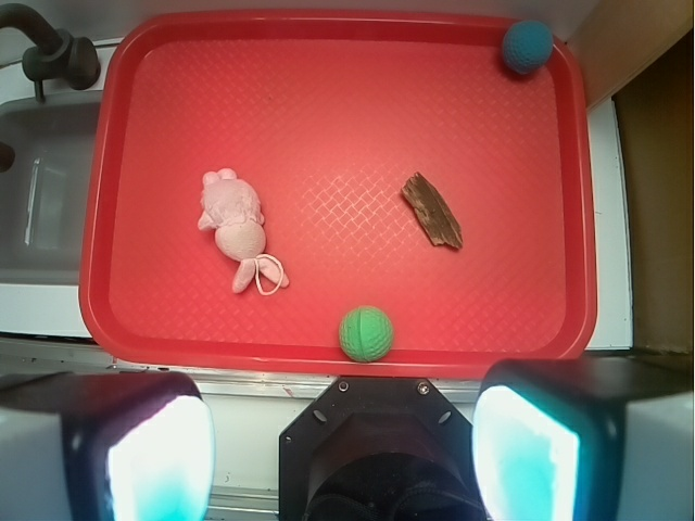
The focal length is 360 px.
**Does the mint-green ball at [366, 332] sit sideways between the pink bunny and the image's right edge?**
Yes.

**Suppose the blue ball at [528, 46] leans over sideways onto the mint-green ball at [366, 332]. Which side of the blue ball at [528, 46] should be propped, left or right, camera's view?**
Left.

**After a vertical flip of this frame, where would the pink bunny appear: right or left?**
Left.

**If the image is read out row by row starting from the top, is the mint-green ball at [366, 332] reached before the blue ball at [528, 46]?**
No.

